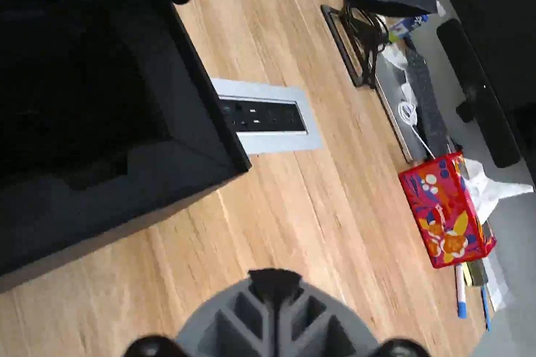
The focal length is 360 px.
1. length the box at <454, 236> please
22.3 centimeters
2. Set the gripper width for the box at <454, 236>: how wide is it?
12.3 centimeters
3. How far does the camera sit from the box at <454, 236>?
72.9 centimeters
